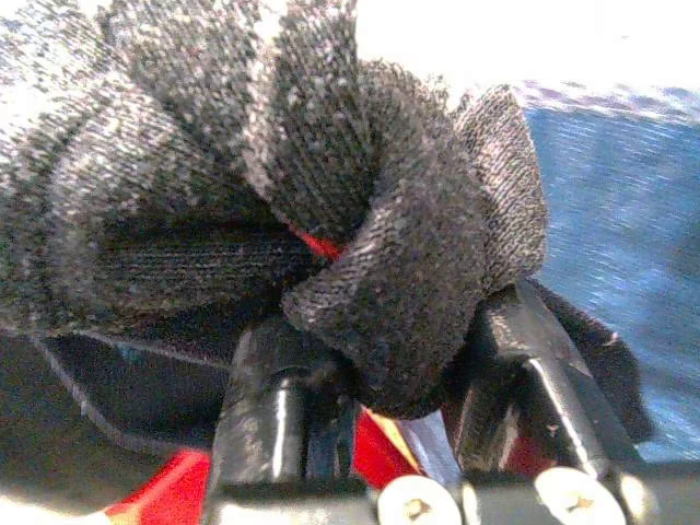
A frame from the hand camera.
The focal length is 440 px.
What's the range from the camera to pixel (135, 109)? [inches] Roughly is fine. 2 inches
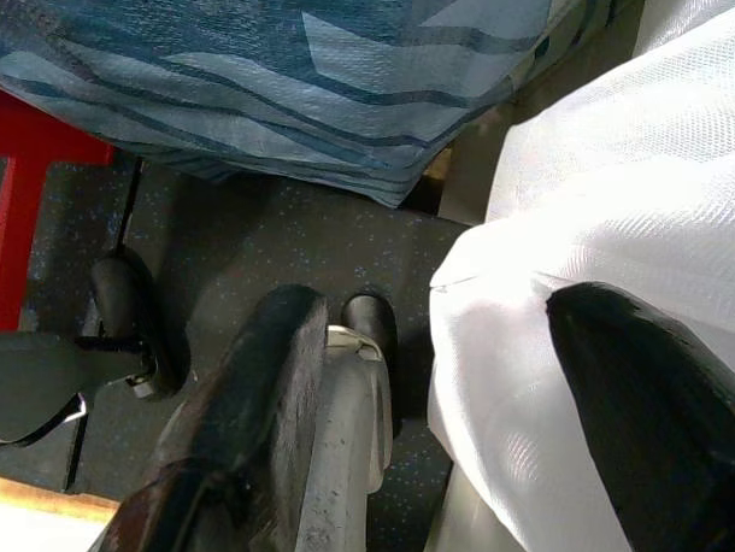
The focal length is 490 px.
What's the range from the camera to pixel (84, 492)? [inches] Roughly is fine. 27 inches
